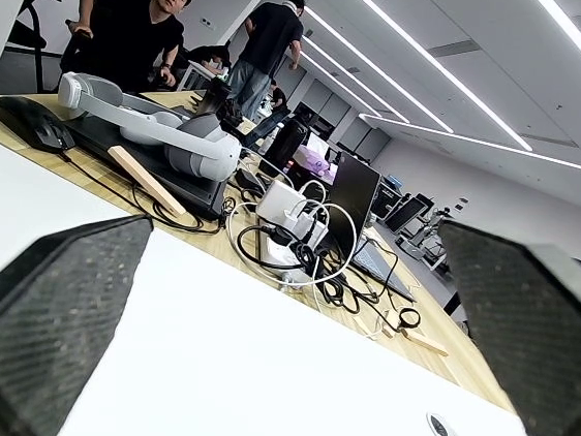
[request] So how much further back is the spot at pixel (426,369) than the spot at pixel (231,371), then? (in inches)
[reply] The spot at pixel (426,369) sits 10.8 in further back.
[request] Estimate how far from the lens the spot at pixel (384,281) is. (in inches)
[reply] 33.1 in from the camera.
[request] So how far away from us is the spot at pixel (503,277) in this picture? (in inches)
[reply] Roughly 2.6 in.
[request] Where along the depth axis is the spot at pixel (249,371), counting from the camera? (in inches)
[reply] Maybe 11.8 in.
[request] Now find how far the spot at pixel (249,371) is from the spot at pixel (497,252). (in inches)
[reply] I'd say 11.1 in.
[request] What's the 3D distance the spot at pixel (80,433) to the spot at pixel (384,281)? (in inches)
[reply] That's roughly 29.9 in.
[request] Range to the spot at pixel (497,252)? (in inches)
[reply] The spot at pixel (497,252) sits about 2.6 in away.
